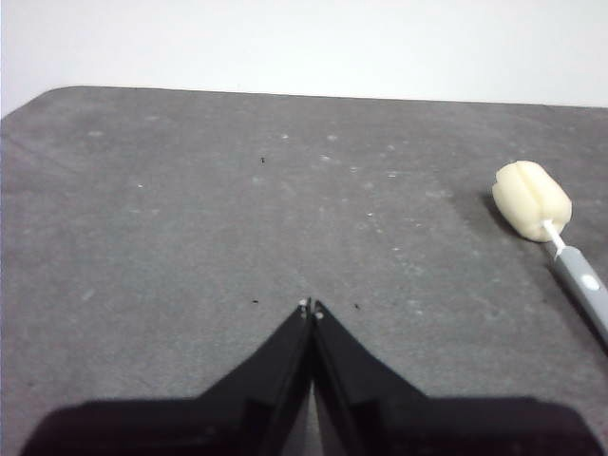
1. Point to the brush, then give the depth in inches.
(560,246), 14 inches
2. Say the depth of the spot at pixel (129,93). Roughly is fine.
26 inches or so.
3. Is it the case that the spot at pixel (99,154) lies farther from the camera than the spot at pixel (517,341)? Write 1 for yes and 0 for no.
1
